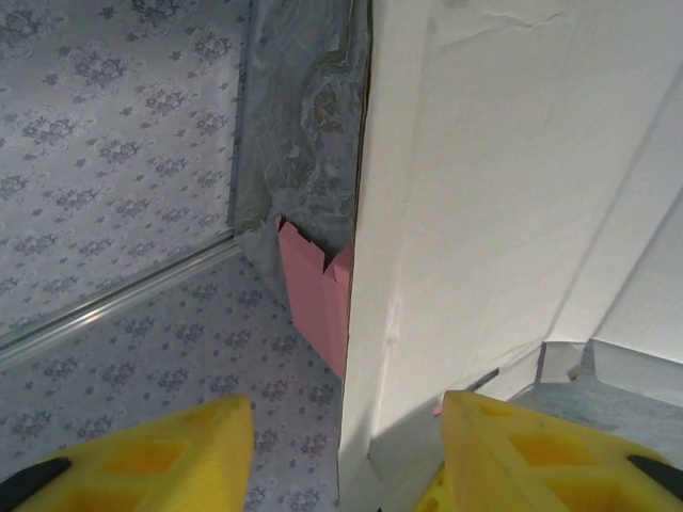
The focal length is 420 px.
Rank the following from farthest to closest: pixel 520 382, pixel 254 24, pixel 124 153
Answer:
pixel 124 153 → pixel 254 24 → pixel 520 382

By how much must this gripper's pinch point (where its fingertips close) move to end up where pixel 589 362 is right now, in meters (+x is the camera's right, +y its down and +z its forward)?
(0.151, 0.030, 0.162)

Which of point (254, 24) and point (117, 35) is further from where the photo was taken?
point (254, 24)

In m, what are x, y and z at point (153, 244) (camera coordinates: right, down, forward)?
(-0.330, -0.020, 0.722)

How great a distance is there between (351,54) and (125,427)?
2.093ft

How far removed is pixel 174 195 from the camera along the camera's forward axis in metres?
0.659

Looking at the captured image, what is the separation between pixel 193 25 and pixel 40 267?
40.2cm

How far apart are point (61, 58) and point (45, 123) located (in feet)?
0.250

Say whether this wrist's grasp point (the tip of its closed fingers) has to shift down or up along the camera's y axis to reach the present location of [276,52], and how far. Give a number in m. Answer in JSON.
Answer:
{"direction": "up", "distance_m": 0.263}

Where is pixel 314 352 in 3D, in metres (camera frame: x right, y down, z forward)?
(-0.055, 0.185, 0.801)

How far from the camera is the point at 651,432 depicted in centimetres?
32.6

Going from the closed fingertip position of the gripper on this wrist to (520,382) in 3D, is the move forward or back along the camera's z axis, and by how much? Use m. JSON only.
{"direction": "forward", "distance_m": 0.165}

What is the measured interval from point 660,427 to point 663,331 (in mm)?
143

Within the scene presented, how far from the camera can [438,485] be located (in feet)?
0.752

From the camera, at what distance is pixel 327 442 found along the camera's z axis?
720mm

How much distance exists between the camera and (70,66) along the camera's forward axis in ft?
1.337

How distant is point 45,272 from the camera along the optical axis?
1.978ft

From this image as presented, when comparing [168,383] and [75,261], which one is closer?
[75,261]

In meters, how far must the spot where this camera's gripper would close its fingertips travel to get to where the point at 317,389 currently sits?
0.701

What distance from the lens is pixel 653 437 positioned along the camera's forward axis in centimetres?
32.8

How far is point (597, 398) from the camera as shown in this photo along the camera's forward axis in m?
0.351

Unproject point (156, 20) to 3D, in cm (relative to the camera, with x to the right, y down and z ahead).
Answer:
(-19.3, -24.4, 42.7)

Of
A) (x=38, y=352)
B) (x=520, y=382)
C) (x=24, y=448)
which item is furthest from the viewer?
(x=38, y=352)

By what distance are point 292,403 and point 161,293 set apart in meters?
0.321

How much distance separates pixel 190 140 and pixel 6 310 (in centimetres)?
37.4

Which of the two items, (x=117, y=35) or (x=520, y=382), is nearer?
(x=520, y=382)

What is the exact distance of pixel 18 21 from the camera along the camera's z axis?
353 millimetres
